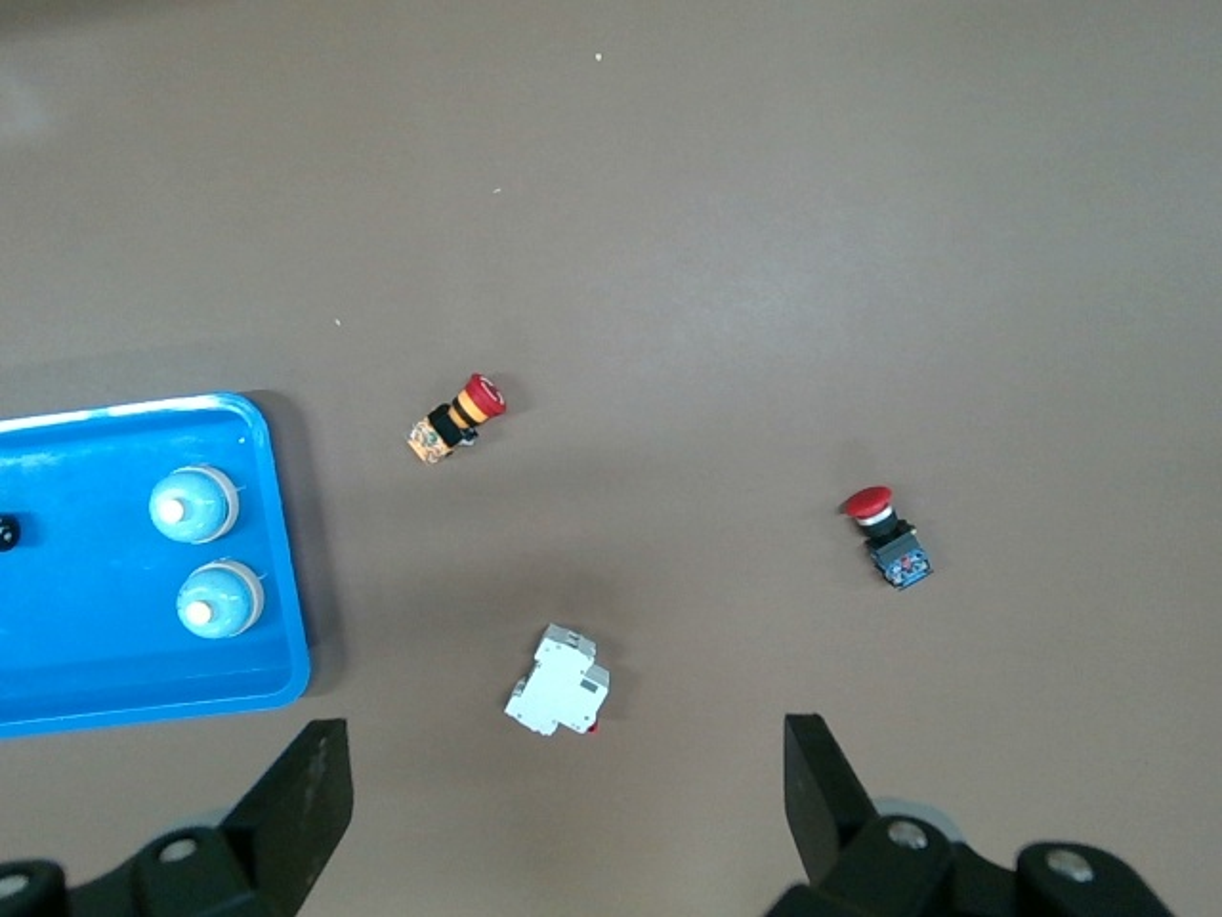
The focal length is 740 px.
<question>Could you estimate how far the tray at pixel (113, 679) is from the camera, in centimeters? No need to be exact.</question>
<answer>about 64 cm</answer>
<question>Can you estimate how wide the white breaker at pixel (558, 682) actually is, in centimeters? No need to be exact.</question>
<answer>about 6 cm</answer>
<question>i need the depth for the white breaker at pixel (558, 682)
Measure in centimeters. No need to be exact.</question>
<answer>about 59 cm</answer>
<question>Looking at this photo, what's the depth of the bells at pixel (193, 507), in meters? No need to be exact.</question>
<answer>about 0.58 m</answer>
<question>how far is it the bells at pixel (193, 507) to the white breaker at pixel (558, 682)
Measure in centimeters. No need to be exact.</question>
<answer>about 32 cm</answer>
